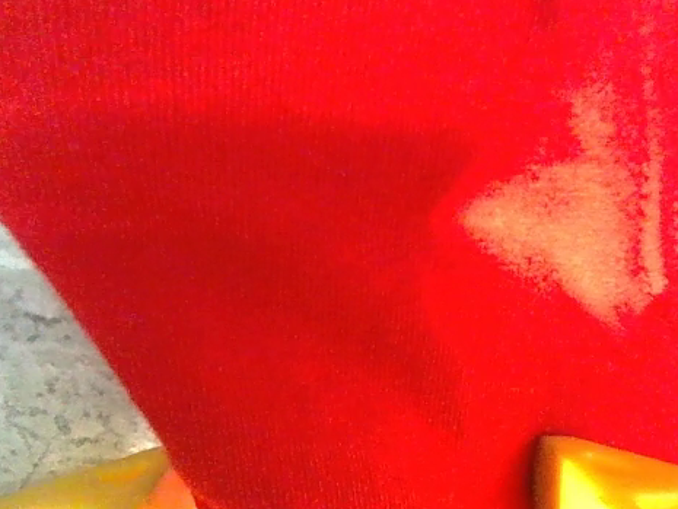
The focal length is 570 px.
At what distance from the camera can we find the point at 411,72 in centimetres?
7.6

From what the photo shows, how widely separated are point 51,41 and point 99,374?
4.5 cm

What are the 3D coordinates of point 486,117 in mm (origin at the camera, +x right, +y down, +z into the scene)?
(21, -19, 80)

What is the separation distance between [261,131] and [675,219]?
66 mm

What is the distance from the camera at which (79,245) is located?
0.075m

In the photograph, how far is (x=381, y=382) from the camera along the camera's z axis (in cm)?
8.7

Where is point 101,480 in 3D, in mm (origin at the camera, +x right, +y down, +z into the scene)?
(-32, 30, 76)

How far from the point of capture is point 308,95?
0.075 m

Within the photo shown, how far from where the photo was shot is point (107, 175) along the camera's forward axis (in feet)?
0.234

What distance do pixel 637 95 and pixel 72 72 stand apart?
0.253 feet

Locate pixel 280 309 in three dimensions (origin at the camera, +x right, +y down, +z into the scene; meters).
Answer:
(-0.008, 0.008, 0.082)

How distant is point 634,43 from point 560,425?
6.1 cm

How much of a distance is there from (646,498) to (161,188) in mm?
71

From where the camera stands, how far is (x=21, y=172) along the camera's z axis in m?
0.070

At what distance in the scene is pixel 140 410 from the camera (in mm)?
85

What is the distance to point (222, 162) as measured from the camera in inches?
2.90

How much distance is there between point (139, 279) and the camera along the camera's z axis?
0.077m

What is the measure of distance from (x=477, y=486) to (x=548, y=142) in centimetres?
5.6
